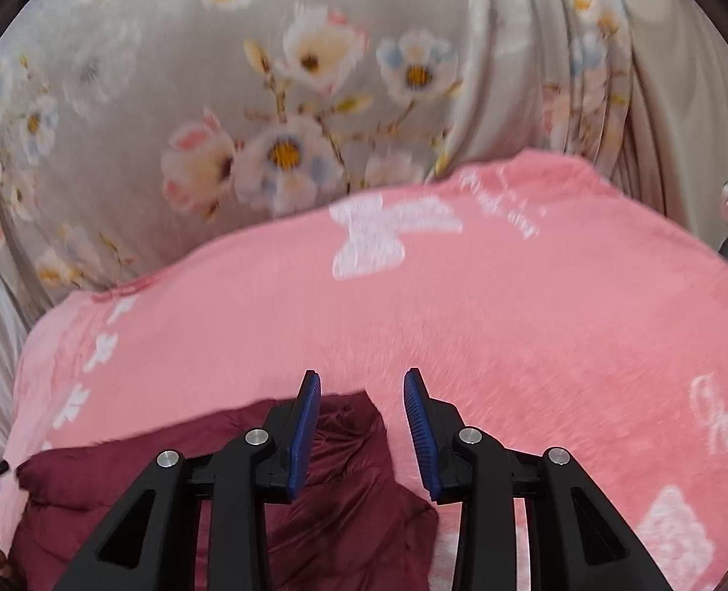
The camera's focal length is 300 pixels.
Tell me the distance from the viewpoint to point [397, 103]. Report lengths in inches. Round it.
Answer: 20
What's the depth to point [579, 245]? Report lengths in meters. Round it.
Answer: 0.33
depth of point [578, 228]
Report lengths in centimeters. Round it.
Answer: 36
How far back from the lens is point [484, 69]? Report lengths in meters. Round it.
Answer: 0.44
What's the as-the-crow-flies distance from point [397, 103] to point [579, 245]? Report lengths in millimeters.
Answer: 416
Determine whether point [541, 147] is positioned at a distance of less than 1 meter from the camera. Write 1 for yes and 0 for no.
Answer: 1
